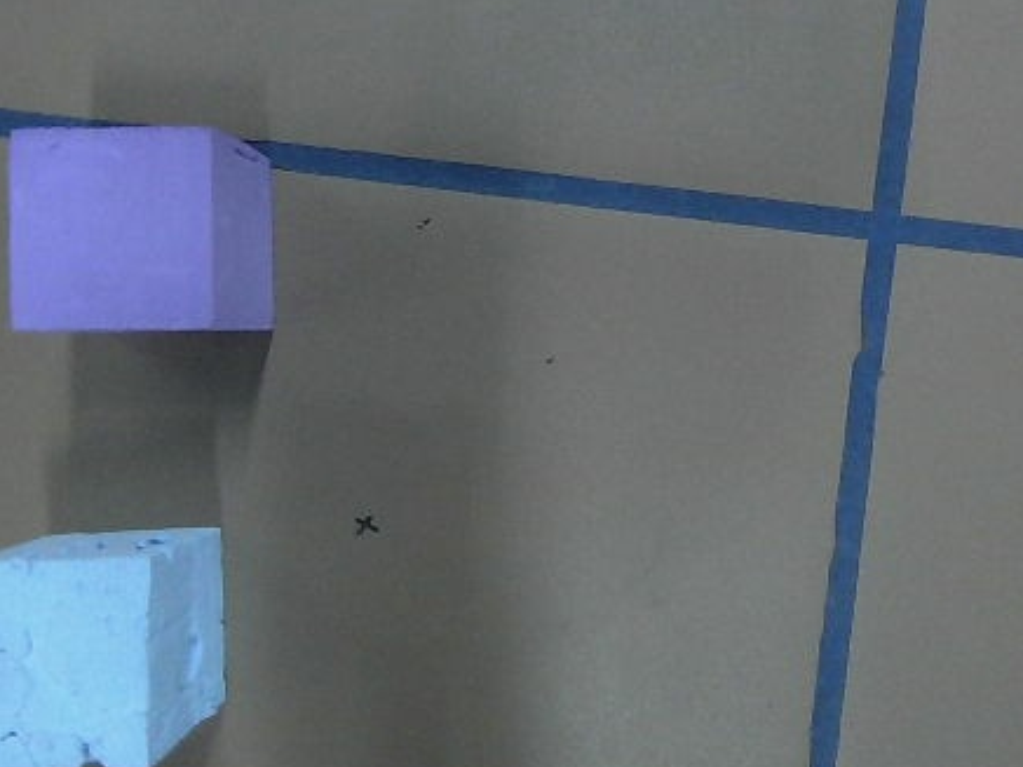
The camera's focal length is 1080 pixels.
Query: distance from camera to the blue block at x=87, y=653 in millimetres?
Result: roughly 312 mm
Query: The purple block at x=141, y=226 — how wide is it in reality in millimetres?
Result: roughly 79 mm
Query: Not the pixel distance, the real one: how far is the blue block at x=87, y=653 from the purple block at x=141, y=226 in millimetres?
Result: roughly 124 mm
